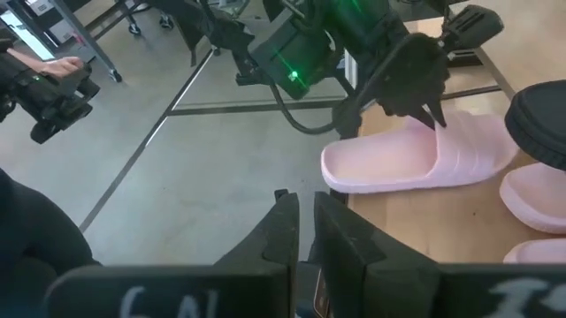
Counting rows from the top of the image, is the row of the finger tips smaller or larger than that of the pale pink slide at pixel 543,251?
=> Smaller
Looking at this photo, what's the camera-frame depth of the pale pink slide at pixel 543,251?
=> 10.7 in
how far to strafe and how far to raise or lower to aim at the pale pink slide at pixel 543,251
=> Right by 9.5 in, down by 4.9 in
